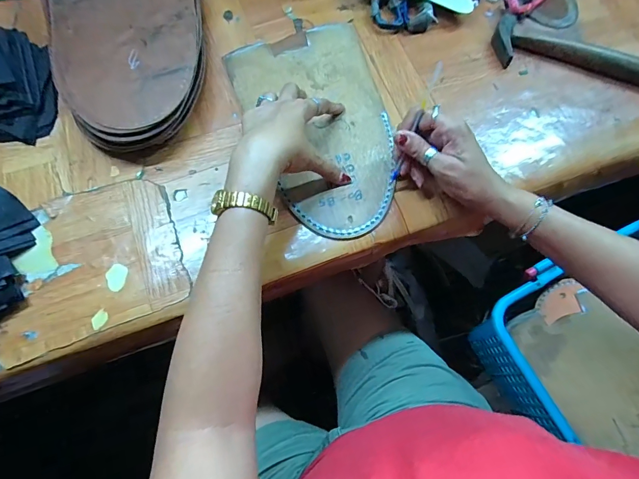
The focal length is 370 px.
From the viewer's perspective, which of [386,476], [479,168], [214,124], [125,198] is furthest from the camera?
[214,124]

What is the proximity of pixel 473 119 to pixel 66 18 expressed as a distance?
1.652ft

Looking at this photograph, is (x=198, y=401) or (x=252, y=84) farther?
(x=252, y=84)

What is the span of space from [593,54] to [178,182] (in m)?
0.533

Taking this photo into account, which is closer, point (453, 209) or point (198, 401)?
point (198, 401)

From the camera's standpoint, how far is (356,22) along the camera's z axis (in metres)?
0.511

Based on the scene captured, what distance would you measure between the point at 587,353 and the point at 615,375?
0.123 feet

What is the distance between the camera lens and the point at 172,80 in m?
0.413

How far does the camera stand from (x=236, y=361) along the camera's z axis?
0.280m

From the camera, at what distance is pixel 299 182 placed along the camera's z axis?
41.5 cm

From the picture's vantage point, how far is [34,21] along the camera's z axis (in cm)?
49.3

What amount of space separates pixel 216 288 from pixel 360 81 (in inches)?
12.76

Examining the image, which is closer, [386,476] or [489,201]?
[386,476]

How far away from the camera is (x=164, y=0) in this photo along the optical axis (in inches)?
18.07

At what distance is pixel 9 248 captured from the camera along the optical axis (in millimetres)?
376

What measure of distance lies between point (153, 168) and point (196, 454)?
0.306 m

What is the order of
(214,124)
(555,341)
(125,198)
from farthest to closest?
1. (555,341)
2. (214,124)
3. (125,198)

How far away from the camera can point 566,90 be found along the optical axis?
18.27 inches

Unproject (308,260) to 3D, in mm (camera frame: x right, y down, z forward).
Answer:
(-12, 22, 390)

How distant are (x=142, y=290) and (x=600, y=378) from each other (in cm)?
56.9

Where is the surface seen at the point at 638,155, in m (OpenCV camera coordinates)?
(0.368, -0.097, 0.424)

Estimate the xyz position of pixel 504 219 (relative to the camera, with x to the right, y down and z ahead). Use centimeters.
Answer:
(18.6, -2.0, 37.0)

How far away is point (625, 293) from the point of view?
340mm
